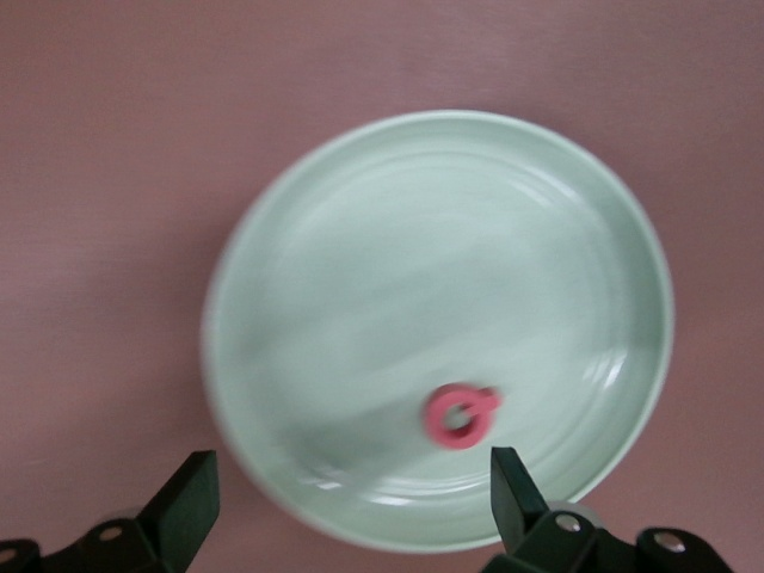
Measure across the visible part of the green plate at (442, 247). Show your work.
Real size ≈ 19.7 cm
Opposite edges: (225, 436), (647, 222)
Size in the image = √((647 - 225)² + (436 - 222)²) = 473 px
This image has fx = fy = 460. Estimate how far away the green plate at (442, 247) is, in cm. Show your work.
Distance = focal length × real size / size in the image = 460 × 19.7 / 473 = 19.2 cm
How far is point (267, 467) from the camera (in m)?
0.206
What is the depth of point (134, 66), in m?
0.183
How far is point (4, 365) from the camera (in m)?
0.208
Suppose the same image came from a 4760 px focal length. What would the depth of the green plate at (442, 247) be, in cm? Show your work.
Distance = focal length × real size / size in the image = 4760 × 19.7 / 473 = 198.2 cm
